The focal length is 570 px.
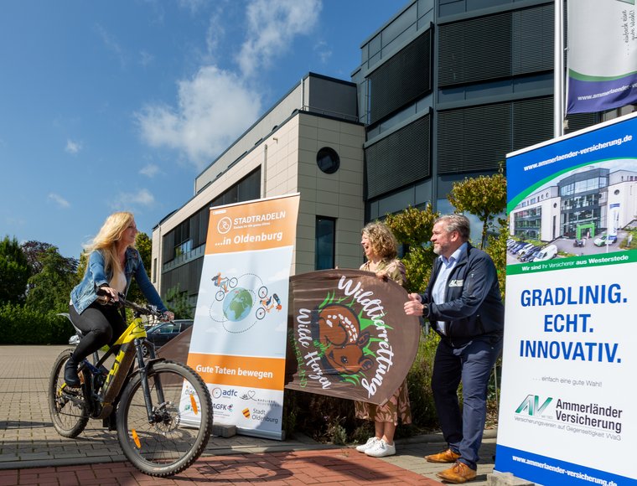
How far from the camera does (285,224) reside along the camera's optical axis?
5691mm

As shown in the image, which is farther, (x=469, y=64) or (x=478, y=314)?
(x=469, y=64)

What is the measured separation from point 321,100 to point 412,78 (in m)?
7.04

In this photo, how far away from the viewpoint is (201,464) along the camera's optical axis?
425 cm

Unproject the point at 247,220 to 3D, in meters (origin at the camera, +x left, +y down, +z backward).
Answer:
(0.75, -0.23, -6.02)

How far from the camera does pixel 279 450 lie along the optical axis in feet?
15.8

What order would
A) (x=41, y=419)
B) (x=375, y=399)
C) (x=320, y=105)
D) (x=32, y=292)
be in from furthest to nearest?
(x=32, y=292) → (x=320, y=105) → (x=41, y=419) → (x=375, y=399)

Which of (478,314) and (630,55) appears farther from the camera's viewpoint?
(630,55)

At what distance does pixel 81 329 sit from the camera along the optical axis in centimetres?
465

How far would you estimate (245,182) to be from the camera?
3769 centimetres

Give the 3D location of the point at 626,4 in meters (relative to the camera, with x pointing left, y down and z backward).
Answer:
(-3.48, -2.70, -6.45)

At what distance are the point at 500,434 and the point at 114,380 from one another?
285 cm

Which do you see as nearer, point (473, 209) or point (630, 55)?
point (630, 55)

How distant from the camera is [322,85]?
32.0m

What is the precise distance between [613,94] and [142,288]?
5430 mm

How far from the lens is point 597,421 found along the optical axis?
3.23m

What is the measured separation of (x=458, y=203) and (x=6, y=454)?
13.6 metres

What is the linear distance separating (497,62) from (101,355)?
22489mm

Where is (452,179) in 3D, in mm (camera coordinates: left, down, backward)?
(-5631, -2666, -24016)

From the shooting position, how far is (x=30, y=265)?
6369 cm

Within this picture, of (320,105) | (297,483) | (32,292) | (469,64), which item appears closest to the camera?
(297,483)

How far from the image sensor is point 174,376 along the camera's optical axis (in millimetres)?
4004

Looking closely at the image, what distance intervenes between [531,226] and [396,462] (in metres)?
2.22
